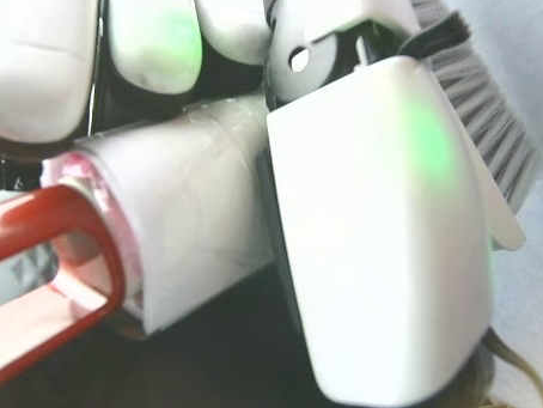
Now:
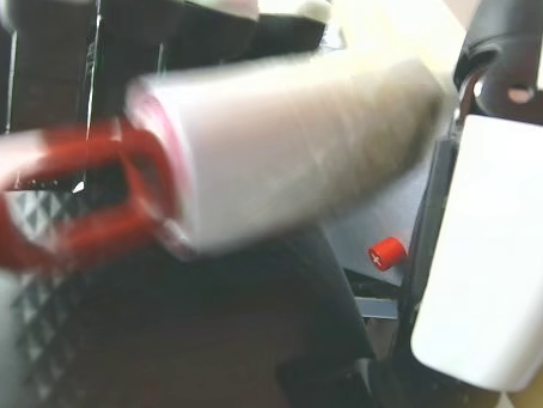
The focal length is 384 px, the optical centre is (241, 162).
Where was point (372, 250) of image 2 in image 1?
hidden
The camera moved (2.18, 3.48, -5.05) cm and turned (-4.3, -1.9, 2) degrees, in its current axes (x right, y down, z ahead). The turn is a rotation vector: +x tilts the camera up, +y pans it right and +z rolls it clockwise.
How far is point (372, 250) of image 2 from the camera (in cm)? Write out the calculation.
In image 1: hidden, so can't triangulate
Depth ≈ 43.2 cm
